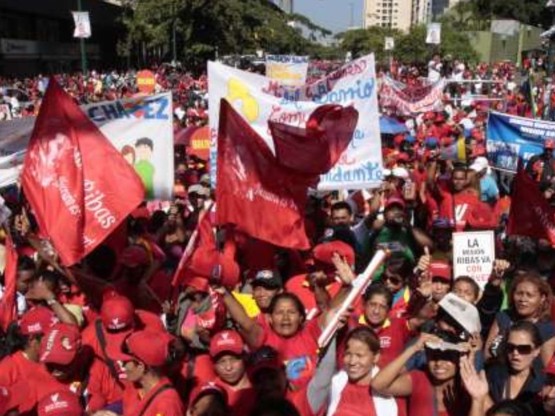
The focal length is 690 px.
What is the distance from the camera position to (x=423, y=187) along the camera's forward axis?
7415mm

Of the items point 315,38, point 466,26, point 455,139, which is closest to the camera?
point 455,139

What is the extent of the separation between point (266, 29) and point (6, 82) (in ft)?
45.2

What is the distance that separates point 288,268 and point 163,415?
92.5 inches

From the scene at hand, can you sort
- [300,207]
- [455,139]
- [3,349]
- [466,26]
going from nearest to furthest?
[3,349], [300,207], [455,139], [466,26]

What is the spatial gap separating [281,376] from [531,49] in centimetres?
5046

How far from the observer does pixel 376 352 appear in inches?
139

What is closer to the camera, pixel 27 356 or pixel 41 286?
pixel 27 356

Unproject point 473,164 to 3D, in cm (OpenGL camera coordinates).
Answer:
(234, 52, -816)

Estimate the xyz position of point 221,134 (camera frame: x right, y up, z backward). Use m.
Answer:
(-0.39, 0.51, -4.81)

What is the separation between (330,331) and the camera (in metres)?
3.79

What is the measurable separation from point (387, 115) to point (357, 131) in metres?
7.74

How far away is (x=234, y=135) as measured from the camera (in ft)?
16.0

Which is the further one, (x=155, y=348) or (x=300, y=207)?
(x=300, y=207)

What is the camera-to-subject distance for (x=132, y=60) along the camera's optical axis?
55799 millimetres

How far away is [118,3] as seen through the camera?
65.2 meters

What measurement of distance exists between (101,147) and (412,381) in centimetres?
277

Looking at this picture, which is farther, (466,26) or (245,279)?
(466,26)

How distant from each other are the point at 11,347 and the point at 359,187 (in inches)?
134

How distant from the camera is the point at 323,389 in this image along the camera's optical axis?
11.3 feet

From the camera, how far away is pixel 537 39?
54700mm

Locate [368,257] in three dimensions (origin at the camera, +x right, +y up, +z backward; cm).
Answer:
(81, -45, -616)

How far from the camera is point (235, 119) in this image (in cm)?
488
